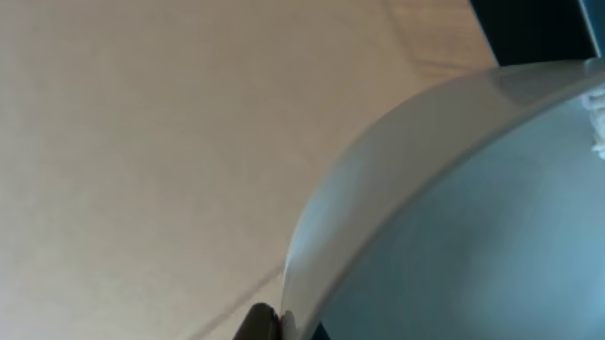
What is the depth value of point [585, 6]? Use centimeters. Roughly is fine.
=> About 20 cm.
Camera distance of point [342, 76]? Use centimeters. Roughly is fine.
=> About 36 cm.
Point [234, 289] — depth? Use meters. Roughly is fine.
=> About 0.37 m.
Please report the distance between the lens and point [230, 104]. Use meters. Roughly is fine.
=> About 0.33 m.
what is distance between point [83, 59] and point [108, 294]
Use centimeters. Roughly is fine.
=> About 16 cm.
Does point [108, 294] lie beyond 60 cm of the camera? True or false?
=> False.
